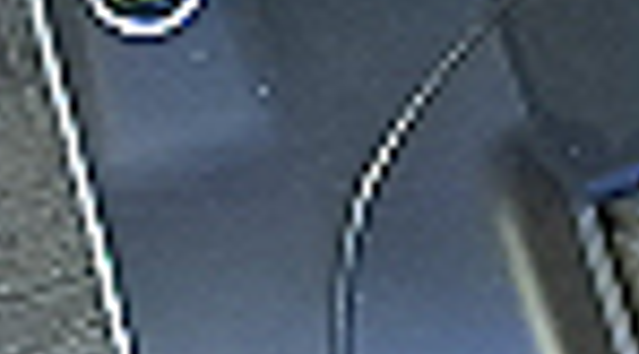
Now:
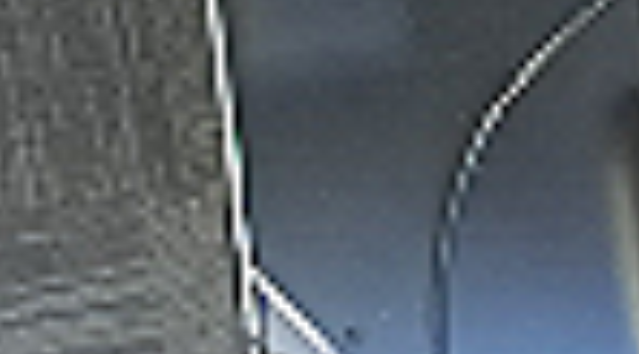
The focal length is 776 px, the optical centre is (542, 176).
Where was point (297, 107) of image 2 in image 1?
[167, 206]
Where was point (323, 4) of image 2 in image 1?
[181, 97]
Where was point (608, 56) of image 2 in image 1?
[479, 103]
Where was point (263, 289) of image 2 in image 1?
out of view
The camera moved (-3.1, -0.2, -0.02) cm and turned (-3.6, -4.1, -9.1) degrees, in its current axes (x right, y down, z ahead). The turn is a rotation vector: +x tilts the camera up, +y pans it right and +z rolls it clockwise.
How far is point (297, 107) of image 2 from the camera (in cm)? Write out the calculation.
Match in image 1: (167, 206)
Lens distortion: small
Corrected for the turn = (167, 206) rotated by (3.6, 4.1, 9.1) degrees = (236, 104)
Parallax in x = 236 - 297 = -61 px
Pixels from centre = 236 - 542 = -306 px
Depth = (focal length × move right - pixels from centre × move ahead) / parallax = (776 × (-3.1) - (-306) × (-0.02)) / (-61) = (-2405.6 - 6.12) / (-61) = -2411.72 / (-61) = 39.5 cm
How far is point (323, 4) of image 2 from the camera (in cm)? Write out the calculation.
Match in image 1: (181, 97)
Lens distortion: small
Corrected for the turn = (181, 97) rotated by (3.6, 4.1, 9.1) degrees = (263, 0)
Parallax in x = 263 - 323 = -60 px
Pixels from centre = 263 - 542 = -279 px
Depth = (focal length × move right - pixels from centre × move ahead) / parallax = (776 × (-3.1) - (-279) × (-0.02)) / (-60) = (-2405.6 - 5.58) / (-60) = -2411.18 / (-60) = 40.2 cm
